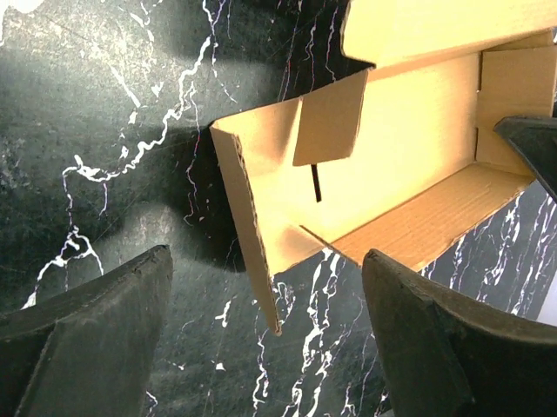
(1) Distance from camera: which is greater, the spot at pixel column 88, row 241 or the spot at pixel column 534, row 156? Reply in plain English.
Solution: I think the spot at pixel column 534, row 156.
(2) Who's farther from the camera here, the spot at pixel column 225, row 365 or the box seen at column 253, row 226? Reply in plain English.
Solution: The spot at pixel column 225, row 365 is more distant.
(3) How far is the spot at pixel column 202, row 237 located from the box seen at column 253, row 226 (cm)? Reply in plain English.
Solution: Looks like 4 centimetres.
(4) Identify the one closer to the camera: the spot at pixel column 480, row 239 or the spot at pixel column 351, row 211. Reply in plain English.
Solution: The closer one is the spot at pixel column 351, row 211.
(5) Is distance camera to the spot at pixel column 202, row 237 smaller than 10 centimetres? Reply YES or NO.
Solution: NO
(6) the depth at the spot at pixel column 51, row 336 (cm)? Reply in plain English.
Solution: Roughly 7 centimetres from the viewpoint.
